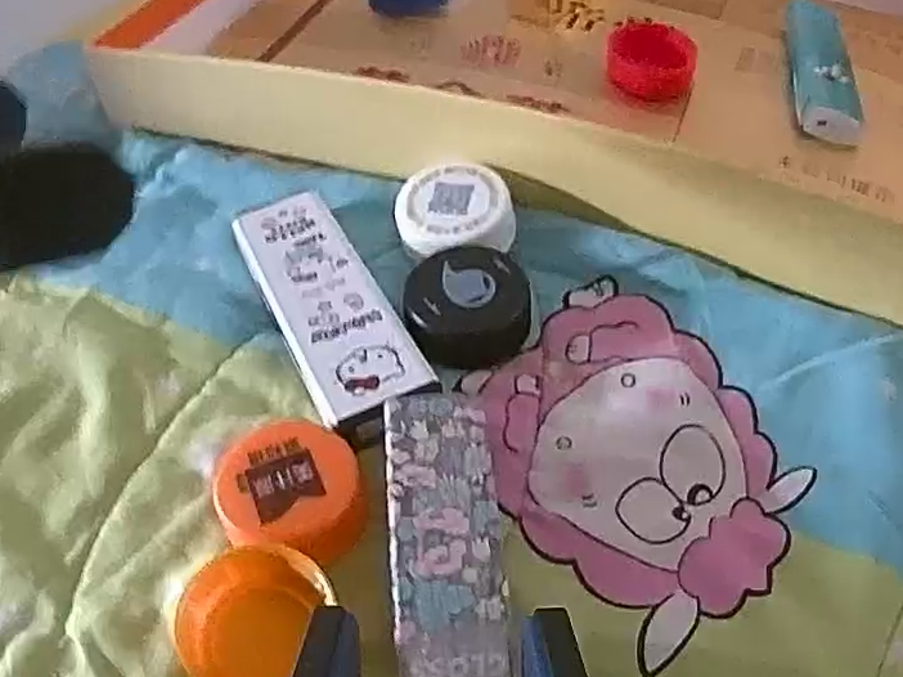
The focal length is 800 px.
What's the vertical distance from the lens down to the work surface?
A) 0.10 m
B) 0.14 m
B)
